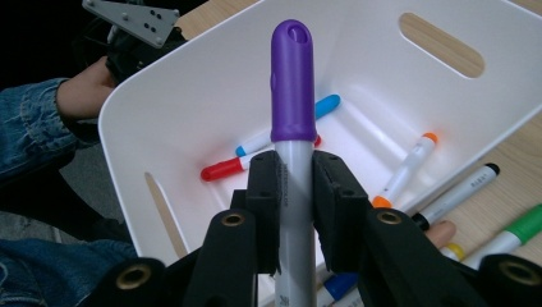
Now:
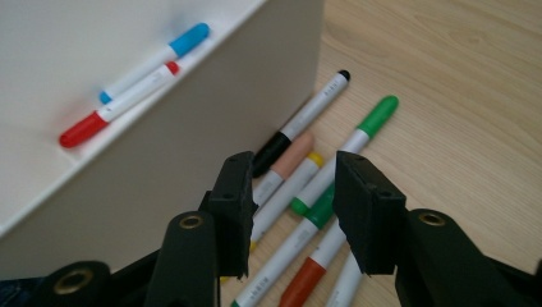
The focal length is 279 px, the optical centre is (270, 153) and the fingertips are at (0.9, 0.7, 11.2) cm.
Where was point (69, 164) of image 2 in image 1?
[206, 194]
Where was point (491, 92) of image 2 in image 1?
out of view
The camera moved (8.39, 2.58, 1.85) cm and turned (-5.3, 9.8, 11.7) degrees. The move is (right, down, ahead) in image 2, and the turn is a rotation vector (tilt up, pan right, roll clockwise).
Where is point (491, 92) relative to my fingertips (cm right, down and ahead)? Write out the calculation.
In image 1: out of view, so can't triangulate
Depth: about 25.1 cm
Right of the camera: about 20.1 cm
Down from the camera: about -5.5 cm
From the fingertips = (right, down, depth) - fingertips = (20.1, -5.5, 25.1) - (0.9, 0.7, 11.2) = (19.2, -6.2, 13.9) cm
Would the fingertips close on that exact spot? no
